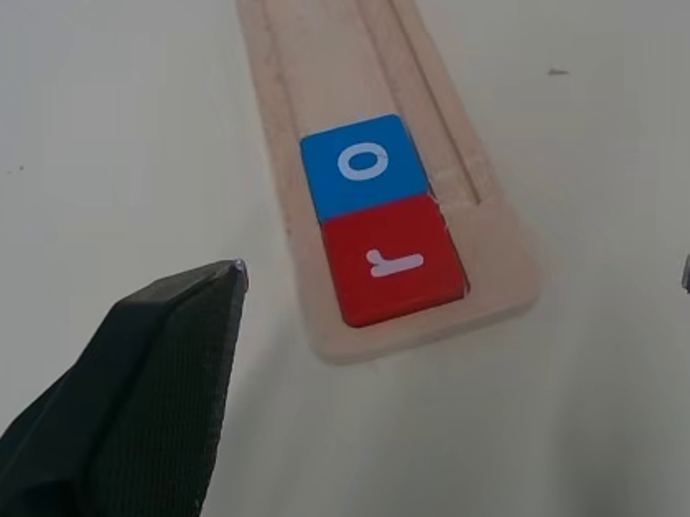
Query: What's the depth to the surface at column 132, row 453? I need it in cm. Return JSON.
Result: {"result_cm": 6.8}
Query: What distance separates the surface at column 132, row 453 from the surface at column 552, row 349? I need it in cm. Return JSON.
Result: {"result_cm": 11.6}
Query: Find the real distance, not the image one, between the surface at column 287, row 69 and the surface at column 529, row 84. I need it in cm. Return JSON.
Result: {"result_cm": 8.1}
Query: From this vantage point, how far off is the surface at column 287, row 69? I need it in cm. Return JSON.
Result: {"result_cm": 22.0}
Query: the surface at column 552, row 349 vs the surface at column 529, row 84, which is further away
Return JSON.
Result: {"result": "surface at column 529, row 84"}
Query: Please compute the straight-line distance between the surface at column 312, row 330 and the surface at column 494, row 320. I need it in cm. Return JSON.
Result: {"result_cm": 4.7}
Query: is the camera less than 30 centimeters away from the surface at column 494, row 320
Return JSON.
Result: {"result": true}
